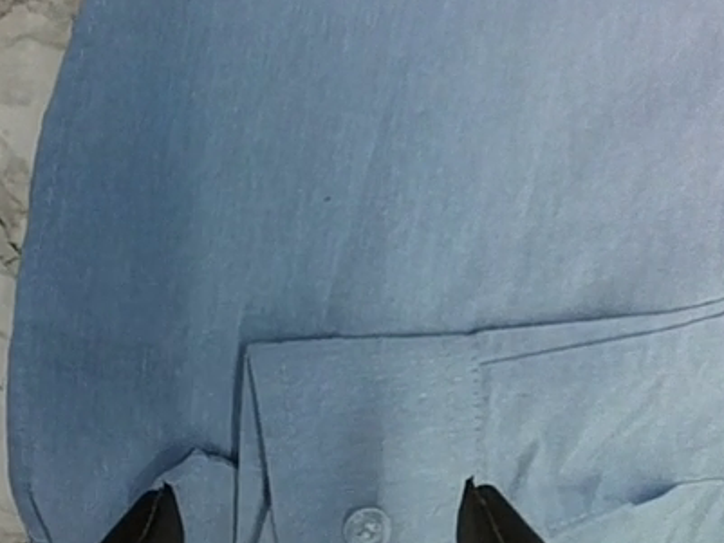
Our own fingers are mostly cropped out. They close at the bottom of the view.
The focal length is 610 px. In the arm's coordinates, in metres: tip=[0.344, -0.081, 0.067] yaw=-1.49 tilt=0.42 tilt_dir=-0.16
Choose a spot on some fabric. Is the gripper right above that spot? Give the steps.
Fabric: at (457, 165)
Spot straight below the gripper: (298, 411)
Gap right in the picture: about 0.043 m
Gap up in the picture: about 0.062 m
Picture right, in the arm's axes = (cos(yaw), sin(yaw)) = (cos(-1.49), sin(-1.49)) = (0.081, -0.997)
Picture up, in the arm's axes = (-sin(yaw), cos(yaw)) = (0.997, 0.081)
Move = gap right * picture right + gap up * picture up = 0.043 * (0.081, -0.997) + 0.062 * (0.997, 0.081) = (0.065, -0.038) m
New position = tip + move = (0.344, -0.081) + (0.065, -0.038) = (0.409, -0.119) m
Length of the move = sqrt(0.065^2 + (-0.038)^2) = 0.075 m
Lined up (within 0.02 m)? 0.075 >= 0.02, so no
